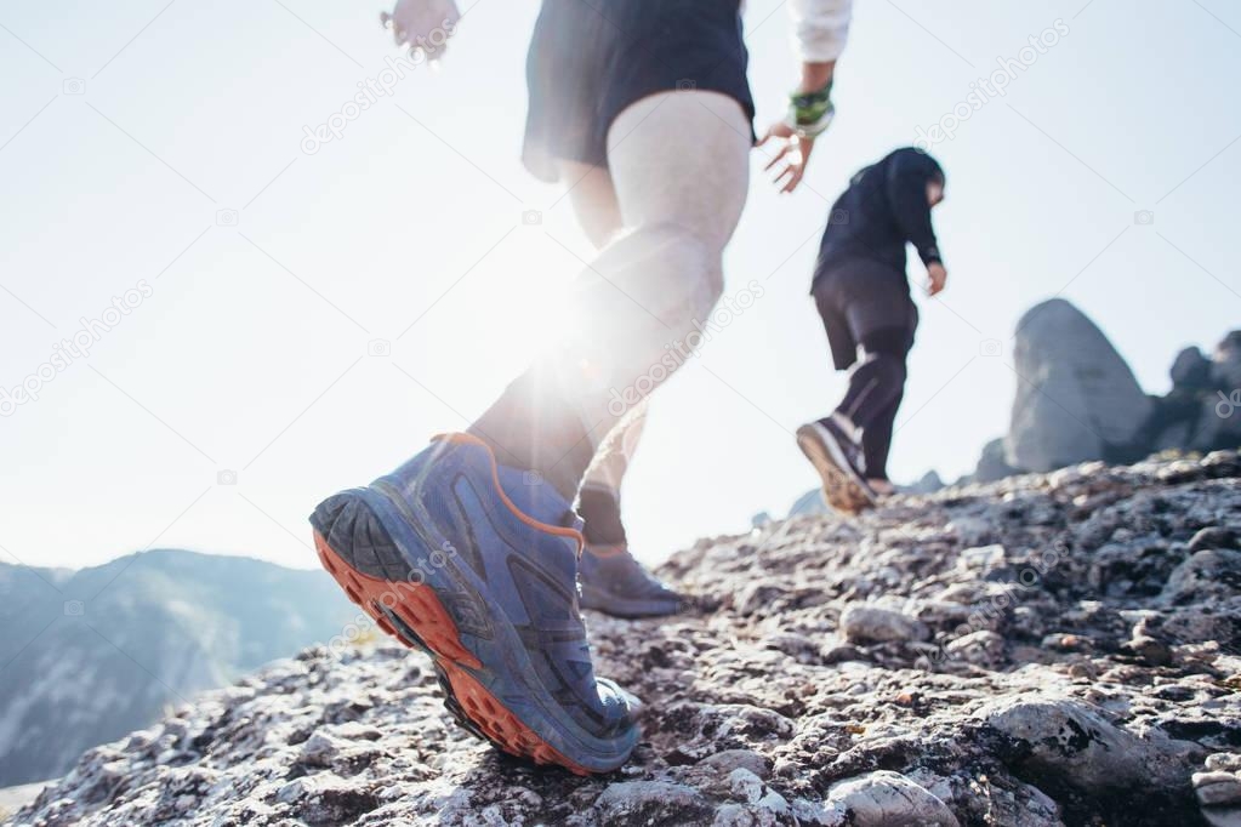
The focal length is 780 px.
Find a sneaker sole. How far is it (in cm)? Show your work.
Location: (436, 640)
Endpoints: (317, 511), (578, 774)
Size in pixels = sqrt((578 - 317)^2 + (774 - 511)^2) = 371 px
Real size: about 24.6 cm
Depth = focal length * real size / size in pixels = 780 * 24.6 / 371 = 51.7 cm
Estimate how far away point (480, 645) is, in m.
0.514
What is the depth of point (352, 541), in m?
0.497
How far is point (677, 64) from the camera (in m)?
0.741
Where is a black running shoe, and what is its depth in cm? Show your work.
Location: (624, 586)
Endpoints: (581, 563), (678, 611)
Size in pixels = sqrt((678 - 581)^2 + (611 - 563)^2) = 108 px
Real size: about 15.8 cm
Depth = focal length * real size / size in pixels = 780 * 15.8 / 108 = 114.1 cm
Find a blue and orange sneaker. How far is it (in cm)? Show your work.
Location: (484, 598)
Endpoints: (387, 477), (613, 769)
Size in pixels = sqrt((613 - 387)^2 + (769 - 477)^2) = 369 px
Real size: about 25.1 cm
Depth = focal length * real size / size in pixels = 780 * 25.1 / 369 = 53.1 cm
